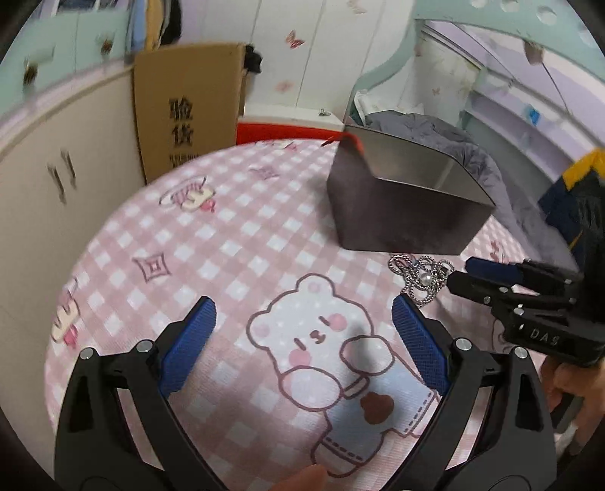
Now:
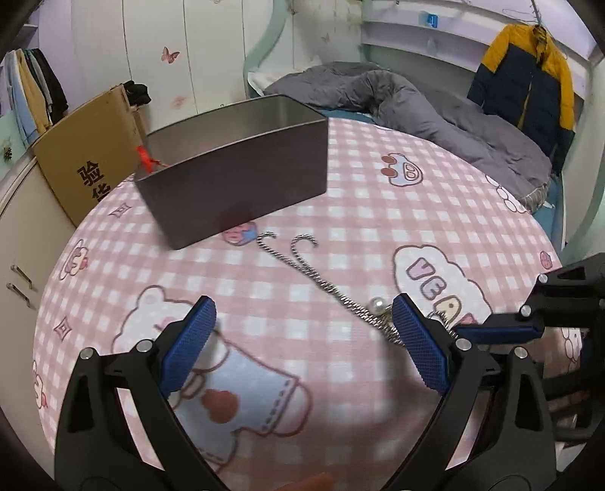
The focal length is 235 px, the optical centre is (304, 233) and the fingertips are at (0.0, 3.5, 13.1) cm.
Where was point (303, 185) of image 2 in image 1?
[450, 244]
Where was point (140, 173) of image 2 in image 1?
[359, 168]
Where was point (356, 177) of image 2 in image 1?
[476, 251]
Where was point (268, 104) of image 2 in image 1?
[437, 160]
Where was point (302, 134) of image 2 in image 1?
[473, 209]
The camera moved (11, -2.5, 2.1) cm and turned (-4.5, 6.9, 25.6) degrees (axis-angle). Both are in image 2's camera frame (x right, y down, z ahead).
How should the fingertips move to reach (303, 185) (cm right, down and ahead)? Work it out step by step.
Match in image 1: (450, 244)
Lens distortion: too large to triangulate
Depth ≈ 18.4 cm
Right of the camera = (x - centre x) * depth / focal length = (303 - 304) * 18.4 / 235 = -0.1 cm
Down from the camera = (y - centre y) * depth / focal length = (185 - 233) * 18.4 / 235 = -3.8 cm
From the fingertips = (right, down, depth) - fingertips = (-0.1, -3.8, 18.4) - (0.0, 3.5, 13.1) = (-0.1, -7.3, 5.3) cm
Would the fingertips close on that exact spot? no
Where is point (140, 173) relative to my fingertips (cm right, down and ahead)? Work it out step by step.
Match in image 1: (359, 168)
Lens distortion: too large to triangulate
Depth ≈ 12.9 cm
Right of the camera ≈ -11.4 cm
Down from the camera ≈ -4.2 cm
From the fingertips = (right, down, depth) - fingertips = (-11.4, -4.2, 12.9) - (0.0, 3.5, 13.1) = (-11.4, -7.7, -0.2) cm
Would the fingertips close on that exact spot? no
